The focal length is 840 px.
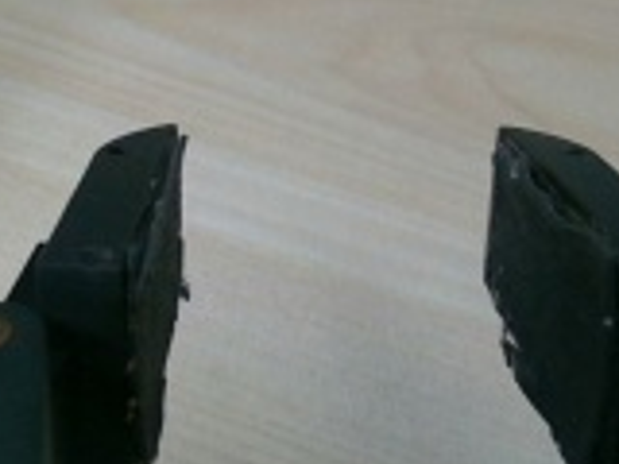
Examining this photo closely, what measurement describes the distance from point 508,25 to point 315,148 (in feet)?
0.203

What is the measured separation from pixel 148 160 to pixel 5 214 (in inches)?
3.84

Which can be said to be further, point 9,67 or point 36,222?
point 9,67

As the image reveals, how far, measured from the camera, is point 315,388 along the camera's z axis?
15.7 centimetres

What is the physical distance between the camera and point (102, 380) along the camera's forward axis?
7.4cm

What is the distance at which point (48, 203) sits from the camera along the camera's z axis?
0.178 meters

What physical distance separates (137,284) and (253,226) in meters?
0.103

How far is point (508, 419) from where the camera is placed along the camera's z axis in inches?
6.09

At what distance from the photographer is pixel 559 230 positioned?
0.084 meters

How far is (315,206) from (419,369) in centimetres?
4.0

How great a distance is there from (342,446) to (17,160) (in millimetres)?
94

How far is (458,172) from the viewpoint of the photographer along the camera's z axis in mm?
183

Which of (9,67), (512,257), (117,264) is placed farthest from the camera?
(9,67)

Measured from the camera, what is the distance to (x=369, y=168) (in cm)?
18.3

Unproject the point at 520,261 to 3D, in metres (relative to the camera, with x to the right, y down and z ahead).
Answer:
(0.023, 0.003, 0.094)

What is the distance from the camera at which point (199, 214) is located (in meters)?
0.177

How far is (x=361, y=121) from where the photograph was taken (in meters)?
0.190

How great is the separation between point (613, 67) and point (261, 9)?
8.6 centimetres

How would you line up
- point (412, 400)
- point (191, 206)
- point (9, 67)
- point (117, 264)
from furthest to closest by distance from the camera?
point (9, 67) > point (191, 206) > point (412, 400) > point (117, 264)

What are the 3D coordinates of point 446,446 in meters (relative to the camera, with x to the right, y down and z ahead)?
(0.023, 0.037, 0.152)

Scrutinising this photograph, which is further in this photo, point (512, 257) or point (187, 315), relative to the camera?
point (187, 315)

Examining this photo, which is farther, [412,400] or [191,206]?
[191,206]

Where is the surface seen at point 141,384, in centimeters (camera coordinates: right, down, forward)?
(-1.5, 1.3, 7.5)
